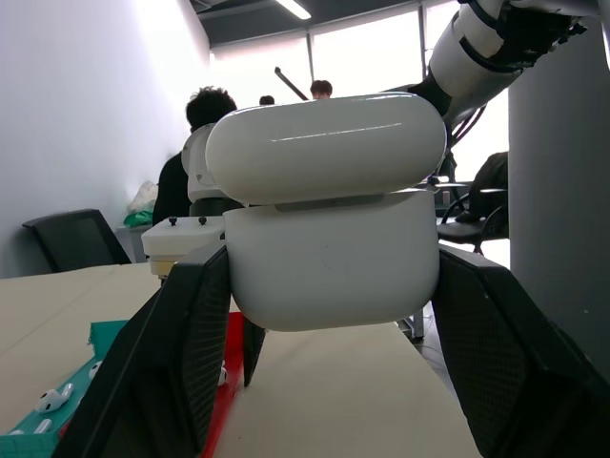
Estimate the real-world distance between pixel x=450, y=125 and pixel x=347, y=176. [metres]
Somewhere around 0.335 m.

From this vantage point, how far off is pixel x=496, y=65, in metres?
The depth is 0.293 m.

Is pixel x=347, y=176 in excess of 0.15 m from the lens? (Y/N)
N

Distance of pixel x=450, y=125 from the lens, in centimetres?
Around 37.0 cm.

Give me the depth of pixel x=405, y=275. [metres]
Somewhere near 0.083 m.

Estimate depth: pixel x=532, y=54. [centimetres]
I'd estimate 28.0 cm.

